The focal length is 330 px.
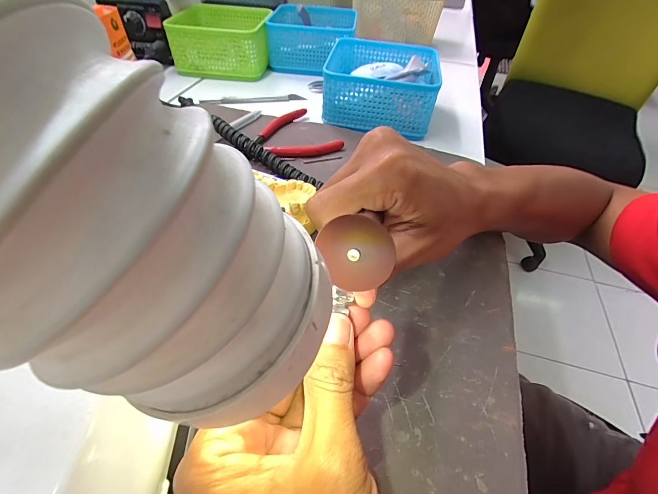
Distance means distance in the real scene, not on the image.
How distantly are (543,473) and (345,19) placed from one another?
0.68 metres

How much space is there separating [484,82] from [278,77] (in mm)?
1999

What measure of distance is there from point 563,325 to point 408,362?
109.8 cm

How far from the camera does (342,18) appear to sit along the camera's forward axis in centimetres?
53.9

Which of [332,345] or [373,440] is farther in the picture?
[373,440]

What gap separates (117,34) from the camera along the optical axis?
35.7 cm

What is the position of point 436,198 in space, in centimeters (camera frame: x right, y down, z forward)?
(5.8, -2.6, 17.5)

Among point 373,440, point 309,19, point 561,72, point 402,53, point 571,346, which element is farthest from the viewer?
point 561,72

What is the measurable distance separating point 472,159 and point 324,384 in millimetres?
323

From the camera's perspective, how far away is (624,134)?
1017 millimetres

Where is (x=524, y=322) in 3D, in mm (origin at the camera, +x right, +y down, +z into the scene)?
(632, 244, 1053)

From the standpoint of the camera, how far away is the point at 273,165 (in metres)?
0.32

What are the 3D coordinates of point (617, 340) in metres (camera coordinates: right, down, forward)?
(0.878, 0.283, 0.992)

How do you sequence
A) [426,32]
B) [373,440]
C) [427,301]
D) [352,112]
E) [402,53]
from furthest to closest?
[426,32] > [402,53] > [352,112] > [427,301] > [373,440]

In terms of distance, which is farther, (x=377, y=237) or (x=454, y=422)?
(x=454, y=422)

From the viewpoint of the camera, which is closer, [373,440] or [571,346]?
[373,440]

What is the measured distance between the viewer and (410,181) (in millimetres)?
163

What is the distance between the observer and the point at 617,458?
355 millimetres

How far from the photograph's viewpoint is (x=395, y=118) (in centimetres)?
37.0

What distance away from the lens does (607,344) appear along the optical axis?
3.270 feet

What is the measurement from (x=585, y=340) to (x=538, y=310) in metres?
0.16

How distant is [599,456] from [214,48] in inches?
26.83

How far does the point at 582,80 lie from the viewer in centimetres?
122.0
